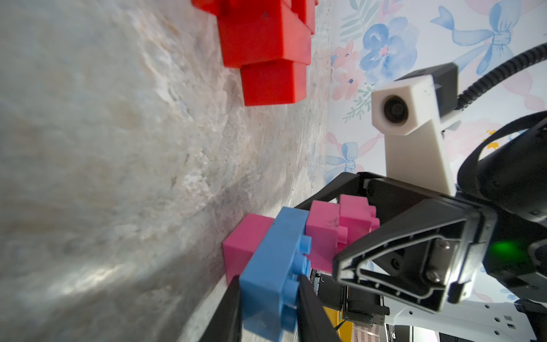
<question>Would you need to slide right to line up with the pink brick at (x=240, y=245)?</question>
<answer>No</answer>
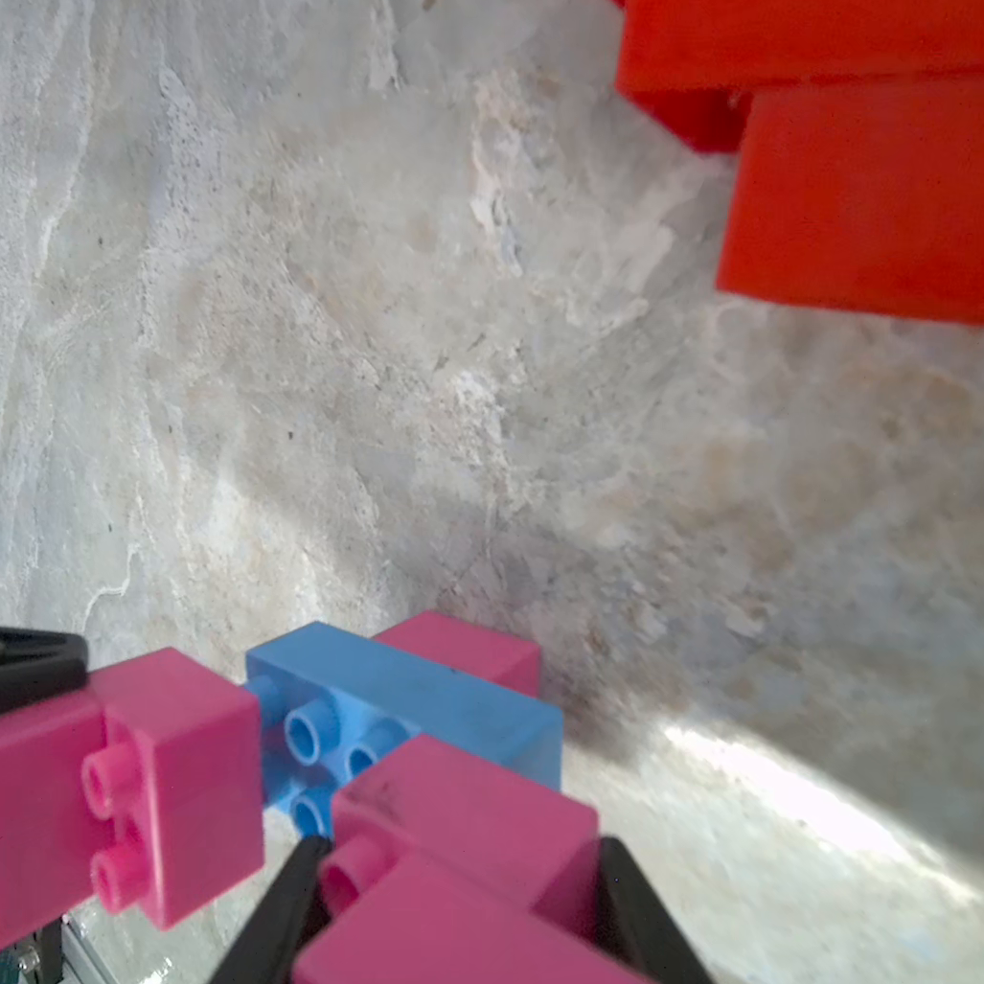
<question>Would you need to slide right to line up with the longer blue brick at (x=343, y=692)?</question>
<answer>No</answer>
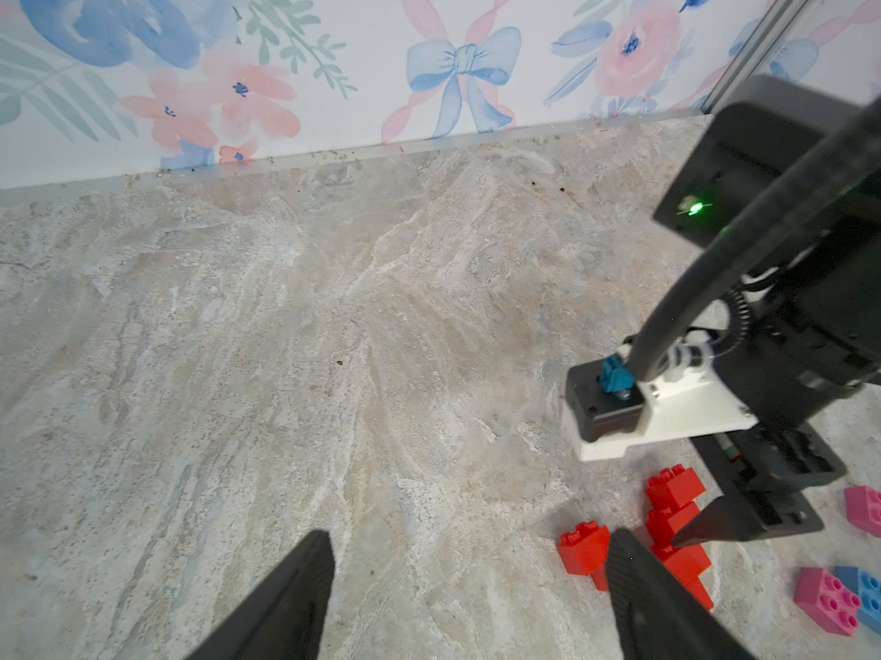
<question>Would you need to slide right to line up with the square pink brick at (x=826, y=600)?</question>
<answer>Yes</answer>
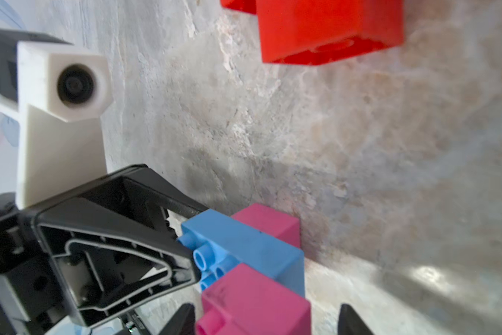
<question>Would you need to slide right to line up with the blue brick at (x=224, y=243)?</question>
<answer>No</answer>
